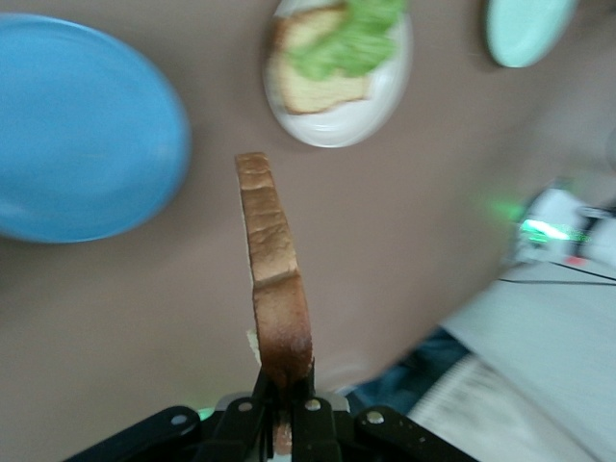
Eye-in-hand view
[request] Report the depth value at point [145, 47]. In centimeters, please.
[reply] 34.8
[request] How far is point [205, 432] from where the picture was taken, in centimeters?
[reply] 11.2
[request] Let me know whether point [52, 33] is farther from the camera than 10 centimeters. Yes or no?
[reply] yes
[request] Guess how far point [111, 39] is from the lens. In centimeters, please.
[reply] 31.6
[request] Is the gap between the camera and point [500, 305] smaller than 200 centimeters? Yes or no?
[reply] yes
